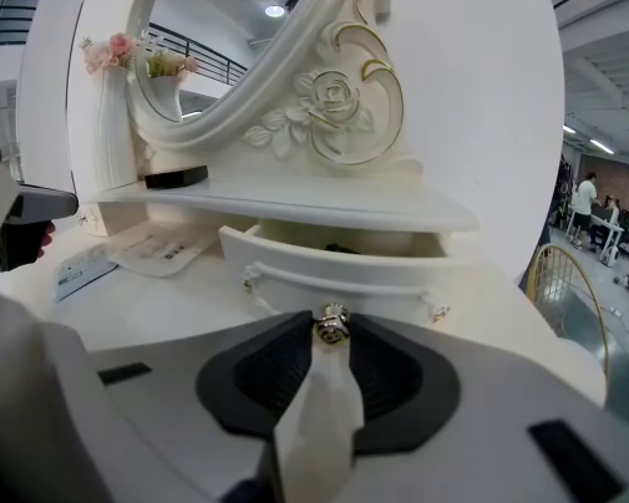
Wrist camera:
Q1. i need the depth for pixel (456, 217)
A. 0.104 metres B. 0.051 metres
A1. A

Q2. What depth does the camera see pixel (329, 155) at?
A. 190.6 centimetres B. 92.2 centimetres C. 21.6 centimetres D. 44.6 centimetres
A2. C

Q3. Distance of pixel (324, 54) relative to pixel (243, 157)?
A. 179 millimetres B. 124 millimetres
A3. A

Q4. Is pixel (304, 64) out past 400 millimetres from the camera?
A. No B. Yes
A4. A

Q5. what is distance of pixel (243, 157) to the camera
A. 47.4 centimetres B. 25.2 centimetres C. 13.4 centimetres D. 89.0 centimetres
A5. B

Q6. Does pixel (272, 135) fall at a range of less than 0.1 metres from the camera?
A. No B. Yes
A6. A

